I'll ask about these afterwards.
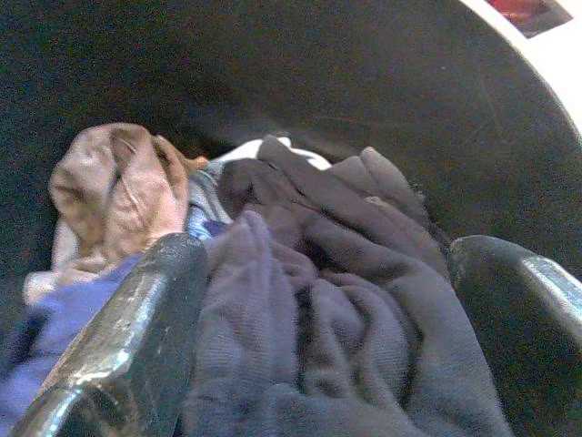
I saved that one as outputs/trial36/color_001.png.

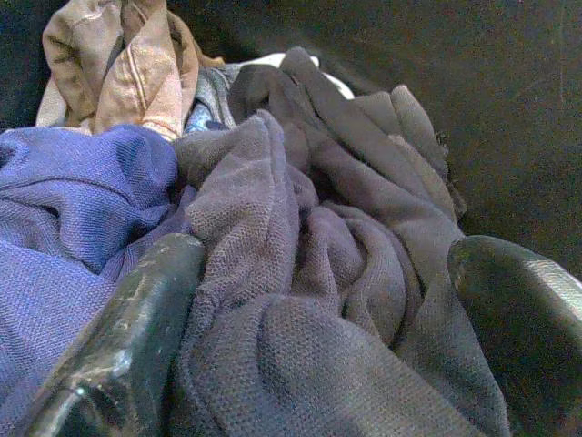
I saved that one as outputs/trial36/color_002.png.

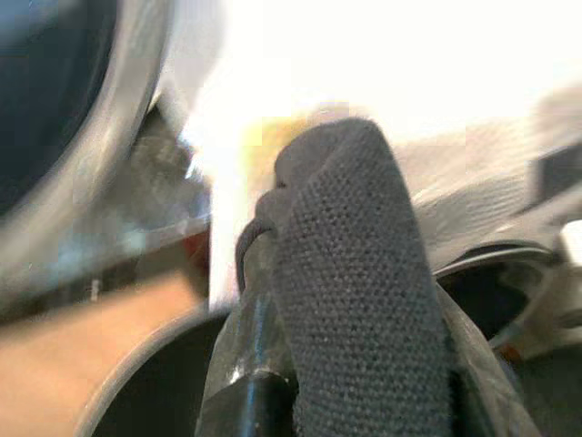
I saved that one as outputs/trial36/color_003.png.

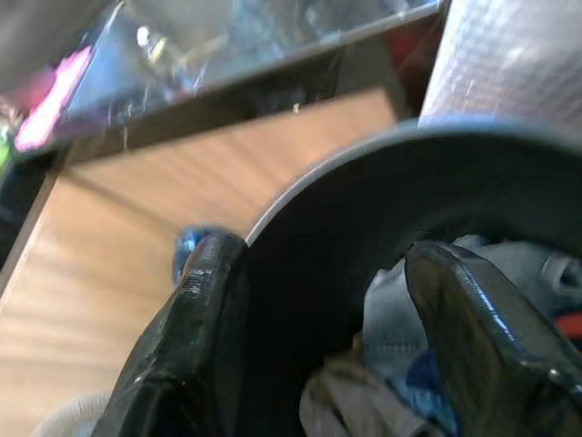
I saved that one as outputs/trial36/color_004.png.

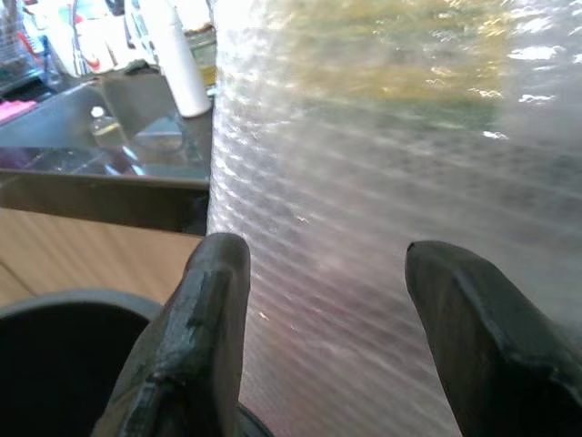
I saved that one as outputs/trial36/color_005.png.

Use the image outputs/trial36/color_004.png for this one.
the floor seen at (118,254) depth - 38 inches.
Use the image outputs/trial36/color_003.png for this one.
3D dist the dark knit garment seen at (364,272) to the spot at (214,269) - 16 inches.
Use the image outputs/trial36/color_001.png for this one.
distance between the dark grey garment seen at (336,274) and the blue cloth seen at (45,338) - 6 inches.
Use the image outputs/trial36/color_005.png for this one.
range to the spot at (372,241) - 5 inches.
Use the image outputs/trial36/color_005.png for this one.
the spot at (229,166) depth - 6 inches.
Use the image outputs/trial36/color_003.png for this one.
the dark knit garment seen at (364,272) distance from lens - 2 inches.
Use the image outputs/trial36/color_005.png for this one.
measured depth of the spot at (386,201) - 5 inches.
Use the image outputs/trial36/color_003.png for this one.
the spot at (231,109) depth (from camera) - 12 inches.
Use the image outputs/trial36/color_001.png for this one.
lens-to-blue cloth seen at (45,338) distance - 6 inches.
